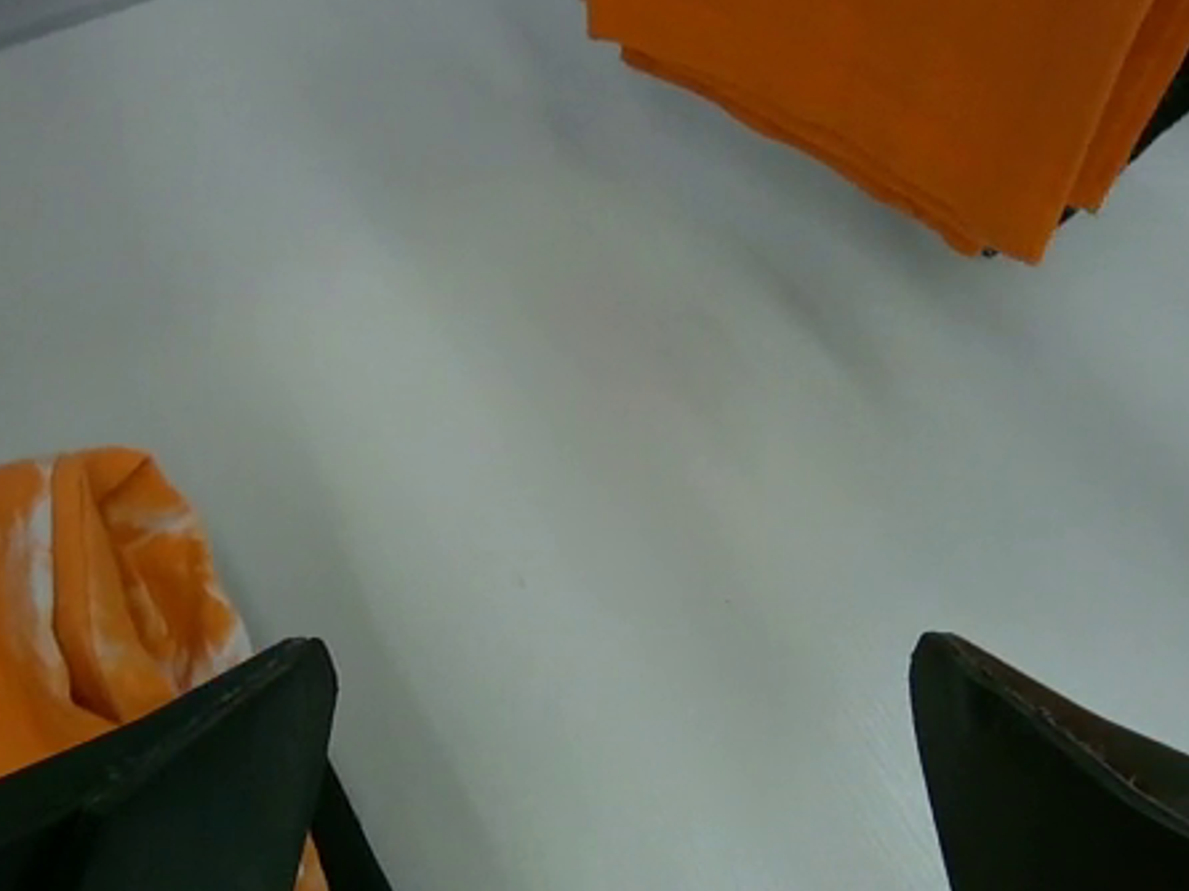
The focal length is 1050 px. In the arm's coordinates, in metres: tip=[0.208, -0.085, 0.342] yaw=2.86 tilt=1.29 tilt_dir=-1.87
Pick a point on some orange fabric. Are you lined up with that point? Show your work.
Orange fabric: at (30, 606)
Going straight down, the gripper lands at: (586, 883)
Error right in the image ≈ -0.176 m
Error up in the image ≈ 0.066 m
Image right, in the arm's axes = (cos(yaw), sin(yaw)) = (cos(2.86), sin(2.86)) = (-0.961, 0.278)
Image up, in the arm's axes = (-sin(yaw), cos(yaw)) = (-0.278, -0.961)
Move = error right * image right + error up * image up = -0.176 * (-0.961, 0.278) + 0.066 * (-0.278, -0.961) = (0.151, -0.112) m
Target = tip + move = (0.208, -0.085) + (0.151, -0.112) = (0.359, -0.197) m
Distance to move = sqrt(0.151^2 + (-0.112)^2) = 0.188 m
Lined up (within 0.02 m)? 0.188 >= 0.02, so no
